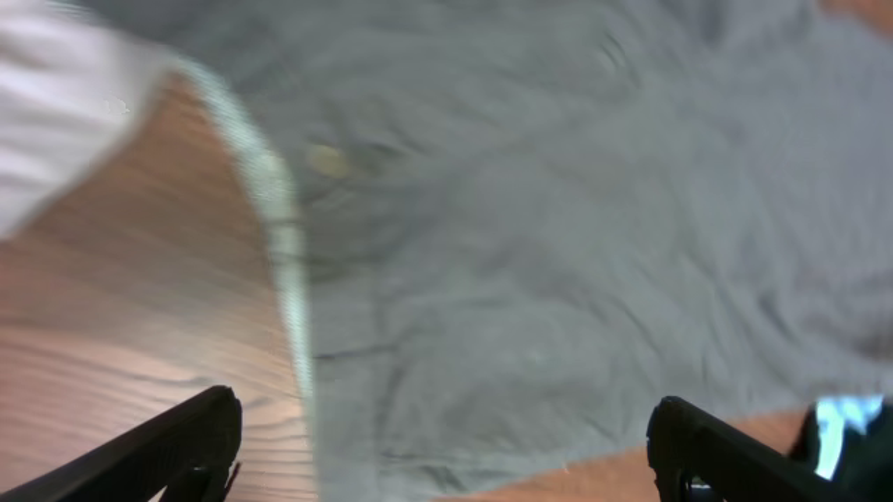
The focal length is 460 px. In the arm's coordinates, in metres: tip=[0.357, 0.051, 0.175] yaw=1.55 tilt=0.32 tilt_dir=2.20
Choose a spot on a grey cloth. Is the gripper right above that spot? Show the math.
Grey cloth: pixel (600, 211)
Going straight down, the gripper lands at: (366, 230)
Offset right in the image ~ 0.155 m
Offset up in the image ~ 0.006 m
Image right, in the arm's axes = (cos(yaw), sin(yaw)) = (cos(1.55), sin(1.55)) = (0.021, 1.000)
Image up, in the arm's axes = (-sin(yaw), cos(yaw)) = (-1.000, 0.021)
Move = offset right * image right + offset up * image up = 0.155 * (0.021, 1.000) + 0.006 * (-1.000, 0.021) = (-0.003, 0.155) m
Target = tip + move = (0.357, 0.051) + (-0.003, 0.155) = (0.354, 0.206) m
Length of the move = sqrt((-0.003)**2 + 0.155**2) = 0.155 m
Lined up (within 0.02 m)? 0.155 >= 0.02, so no
